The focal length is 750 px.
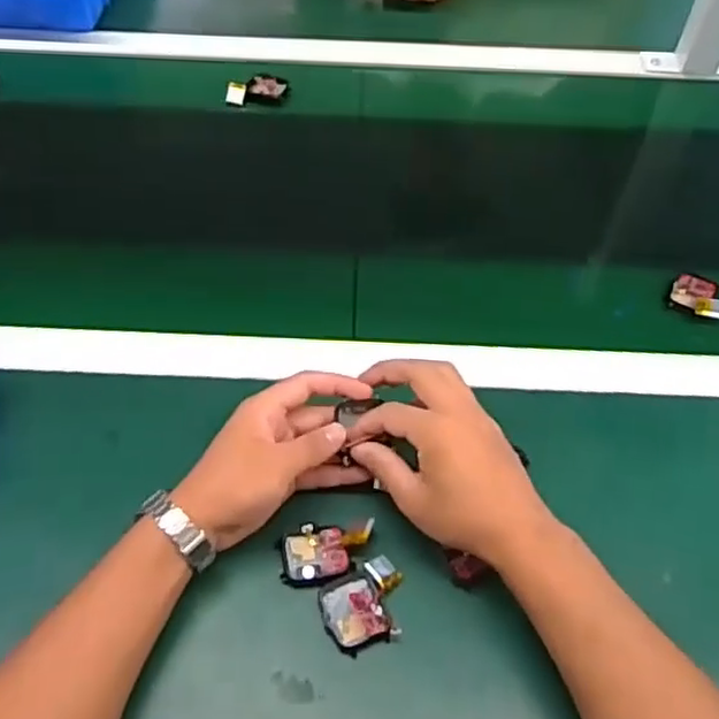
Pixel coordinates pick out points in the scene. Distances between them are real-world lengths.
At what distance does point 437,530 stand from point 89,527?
26.5cm

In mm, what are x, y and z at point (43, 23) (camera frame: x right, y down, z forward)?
(-354, -376, 846)

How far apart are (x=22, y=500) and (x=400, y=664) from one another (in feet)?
0.93

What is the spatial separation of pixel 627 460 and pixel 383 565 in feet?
0.69

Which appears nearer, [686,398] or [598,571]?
[598,571]

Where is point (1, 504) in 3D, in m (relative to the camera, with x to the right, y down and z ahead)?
(-0.245, 0.100, 0.510)

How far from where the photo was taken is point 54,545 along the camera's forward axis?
1.732 ft

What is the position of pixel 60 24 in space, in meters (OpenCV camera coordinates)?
(-0.335, -0.374, 0.846)

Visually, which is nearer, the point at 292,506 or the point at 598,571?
the point at 598,571

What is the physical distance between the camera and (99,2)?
84.4cm

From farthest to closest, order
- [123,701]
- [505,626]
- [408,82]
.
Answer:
[408,82]
[505,626]
[123,701]

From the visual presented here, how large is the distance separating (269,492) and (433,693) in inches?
6.07

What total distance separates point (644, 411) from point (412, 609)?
24.5 centimetres

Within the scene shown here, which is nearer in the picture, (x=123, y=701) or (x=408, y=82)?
(x=123, y=701)

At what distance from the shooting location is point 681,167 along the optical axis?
3.046 ft

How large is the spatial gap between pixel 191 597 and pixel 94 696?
0.262 ft

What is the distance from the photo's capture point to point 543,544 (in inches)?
16.71

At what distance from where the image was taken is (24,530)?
51.7 centimetres

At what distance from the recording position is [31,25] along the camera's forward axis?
0.85 meters

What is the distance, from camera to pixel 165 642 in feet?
1.47

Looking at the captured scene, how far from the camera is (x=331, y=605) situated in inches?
18.49

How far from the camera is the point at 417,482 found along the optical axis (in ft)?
1.48

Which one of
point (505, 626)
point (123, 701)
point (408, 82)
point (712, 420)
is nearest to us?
point (123, 701)
